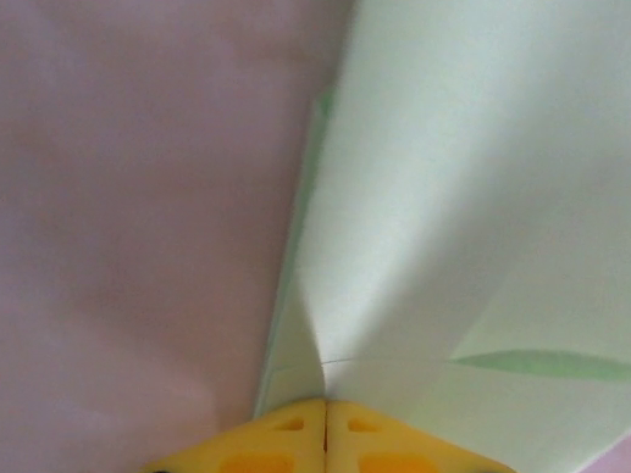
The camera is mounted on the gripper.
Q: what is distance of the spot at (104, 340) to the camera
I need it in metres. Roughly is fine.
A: 0.08 metres
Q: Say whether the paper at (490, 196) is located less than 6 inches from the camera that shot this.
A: yes
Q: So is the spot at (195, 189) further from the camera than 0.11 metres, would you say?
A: no
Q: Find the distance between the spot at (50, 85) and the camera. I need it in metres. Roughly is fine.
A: 0.07 metres
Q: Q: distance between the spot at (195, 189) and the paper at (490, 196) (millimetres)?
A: 55 millimetres
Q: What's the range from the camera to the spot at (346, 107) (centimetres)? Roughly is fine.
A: 8 centimetres
